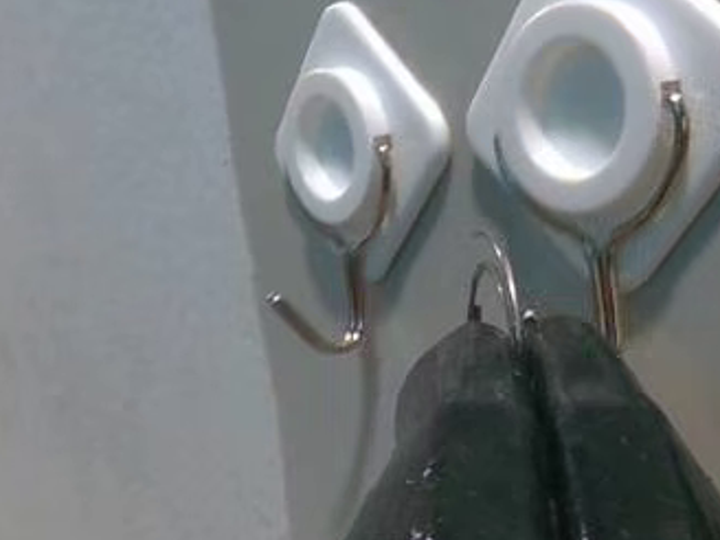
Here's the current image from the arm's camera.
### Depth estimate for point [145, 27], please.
approx. 22.9 cm

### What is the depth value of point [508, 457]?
approx. 6.7 cm

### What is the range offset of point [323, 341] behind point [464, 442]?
approx. 11.0 cm

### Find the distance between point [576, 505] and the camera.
approx. 6.4 cm

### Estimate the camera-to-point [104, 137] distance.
approx. 26.2 cm

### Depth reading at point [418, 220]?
approx. 15.0 cm

